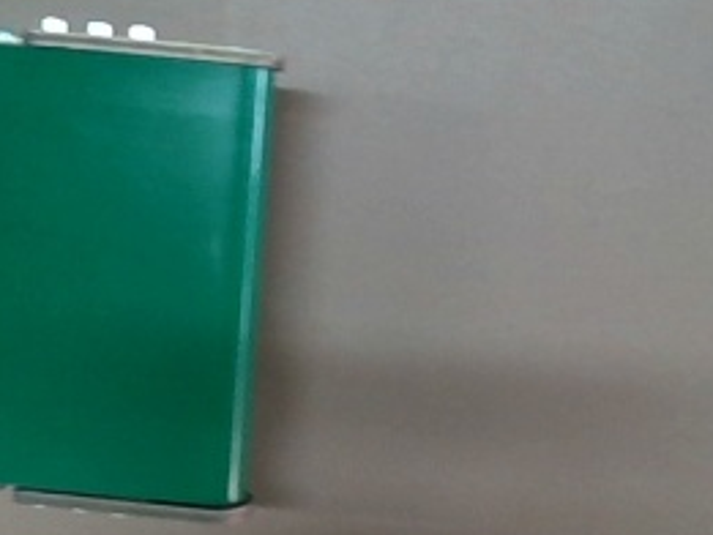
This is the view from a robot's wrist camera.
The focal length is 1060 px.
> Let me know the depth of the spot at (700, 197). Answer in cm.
41.2 cm
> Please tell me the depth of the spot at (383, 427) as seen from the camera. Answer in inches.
16.9 in
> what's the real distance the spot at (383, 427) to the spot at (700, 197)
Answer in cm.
15.4 cm
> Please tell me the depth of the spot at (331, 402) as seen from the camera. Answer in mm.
430 mm
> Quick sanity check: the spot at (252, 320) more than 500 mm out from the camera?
No
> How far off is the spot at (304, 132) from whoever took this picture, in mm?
417 mm
